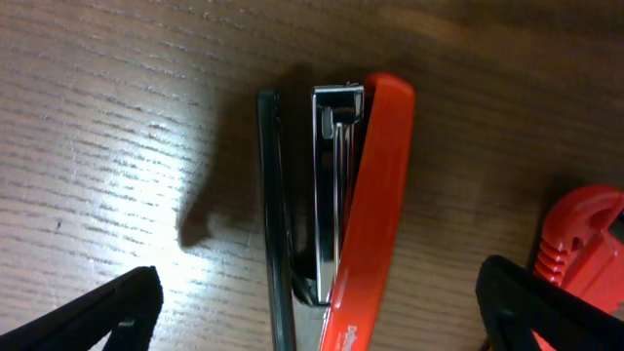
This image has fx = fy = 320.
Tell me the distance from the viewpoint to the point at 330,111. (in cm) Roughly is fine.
The depth is 8 centimeters.
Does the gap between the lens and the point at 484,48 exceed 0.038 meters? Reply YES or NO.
YES
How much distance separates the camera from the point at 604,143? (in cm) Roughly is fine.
Depth: 10 centimeters.
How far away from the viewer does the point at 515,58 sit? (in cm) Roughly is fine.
9 centimeters, roughly.
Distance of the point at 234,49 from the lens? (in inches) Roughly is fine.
It's 4 inches away.
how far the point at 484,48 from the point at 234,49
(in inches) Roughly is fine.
Somewhere around 3 inches.
